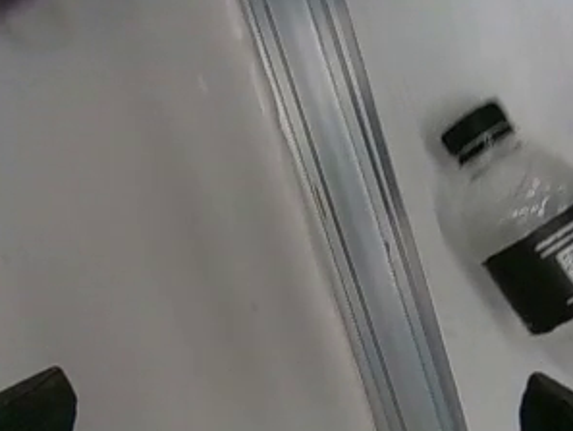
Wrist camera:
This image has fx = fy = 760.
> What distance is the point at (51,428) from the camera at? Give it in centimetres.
13.7 centimetres.
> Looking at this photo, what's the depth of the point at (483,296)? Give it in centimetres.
39.1 centimetres.
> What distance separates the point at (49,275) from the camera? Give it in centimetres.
44.4 centimetres.
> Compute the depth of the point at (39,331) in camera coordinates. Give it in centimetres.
45.3 centimetres.
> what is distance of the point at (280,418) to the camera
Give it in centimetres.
42.6 centimetres.
